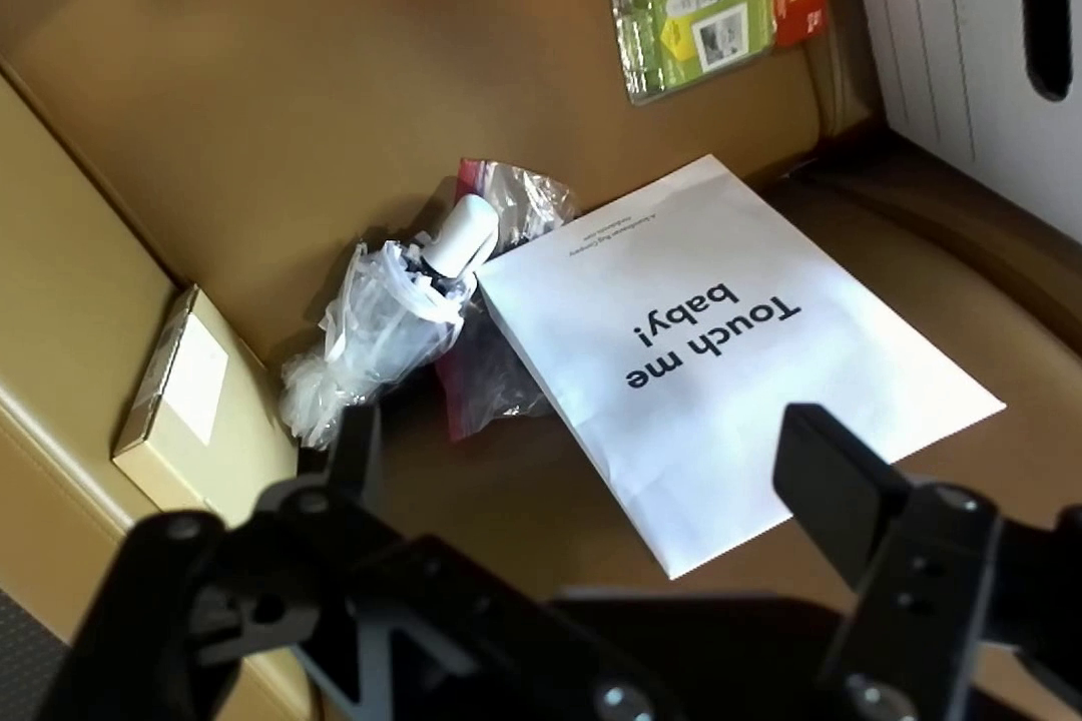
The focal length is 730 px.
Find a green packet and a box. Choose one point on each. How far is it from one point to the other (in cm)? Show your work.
Green packet: at (687, 38), depth ≈ 55.2 cm
Box: at (206, 449), depth ≈ 53.1 cm
Offset across the image ≈ 46.8 cm
Depth offset = 55.2 - 53.1 = 2.1 cm
Total distance = √(offset across the image² + depth offset²) = √(46.8² + 2.1²) = 46.8 cm
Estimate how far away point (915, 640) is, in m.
0.080
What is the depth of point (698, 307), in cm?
54.2
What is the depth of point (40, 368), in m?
0.449
